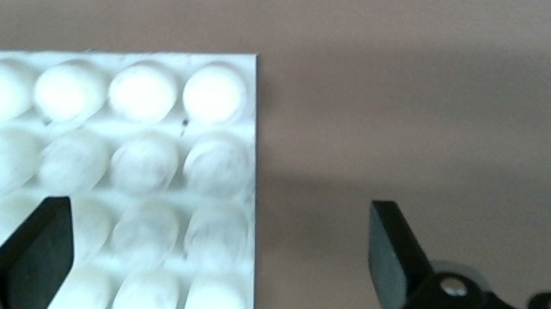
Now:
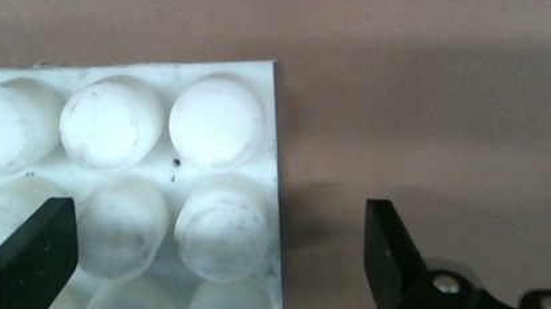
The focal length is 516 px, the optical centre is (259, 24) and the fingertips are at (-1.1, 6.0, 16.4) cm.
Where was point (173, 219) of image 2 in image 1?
[183, 159]
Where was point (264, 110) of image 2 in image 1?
[248, 88]
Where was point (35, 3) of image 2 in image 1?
[88, 6]
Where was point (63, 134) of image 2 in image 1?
[110, 99]
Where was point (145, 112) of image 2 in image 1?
[166, 86]
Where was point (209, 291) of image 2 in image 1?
[205, 207]
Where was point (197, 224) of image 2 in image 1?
[199, 162]
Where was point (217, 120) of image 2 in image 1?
[215, 92]
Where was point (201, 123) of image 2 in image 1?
[204, 95]
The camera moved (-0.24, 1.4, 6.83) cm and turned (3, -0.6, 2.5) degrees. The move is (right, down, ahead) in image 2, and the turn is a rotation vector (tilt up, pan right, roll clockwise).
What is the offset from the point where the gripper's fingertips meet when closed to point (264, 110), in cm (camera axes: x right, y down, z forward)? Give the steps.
Match in image 1: (248, 88)
Lens distortion: small
Without the rotation = (248, 88) rotated by (-3, 0.6, -2.5) degrees = (257, 116)
Parallax in x = 257 - 264 = -7 px, too small to triangulate
Estimated depth: about 16.2 cm
Right of the camera = (x - centre x) * depth / focal length = (264 - 259) * 16.2 / 516 = 0.2 cm
Down from the camera = (y - centre y) * depth / focal length = (110 - 24) * 16.2 / 516 = 2.7 cm
From the fingertips = (right, down, depth) - fingertips = (0.2, 2.7, 16.2) - (-1.1, 6.0, 16.4) = (1.3, -3.3, -0.2) cm
Between the fingers? no
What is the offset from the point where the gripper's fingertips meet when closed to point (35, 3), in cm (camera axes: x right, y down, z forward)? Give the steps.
Match in image 1: (88, 6)
Lens distortion: small
Without the rotation = (88, 6) rotated by (-3, 0.6, -2.5) degrees = (94, 40)
Parallax in x = 94 - 35 = 59 px
Pixels from centre = 94 - 259 = -165 px
Depth = (focal length * move right - pixels from centre * move ahead) / parallax = (516 * (-0.24) - (-165) * 6.83) / 59 = (-123.84 - (-1126.95)) / 59 = 1003.11 / 59 = 17.0 cm
Right of the camera = (x - centre x) * depth / focal length = (35 - 259) * 17.0 / 516 = -7.4 cm
Down from the camera = (y - centre y) * depth / focal length = (3 - 24) * 17.0 / 516 = -0.7 cm
From the fingertips = (right, down, depth) - fingertips = (-7.4, -0.7, 17.0) - (-1.1, 6.0, 16.4) = (-6.3, -6.7, 0.6) cm
Between the fingers? no
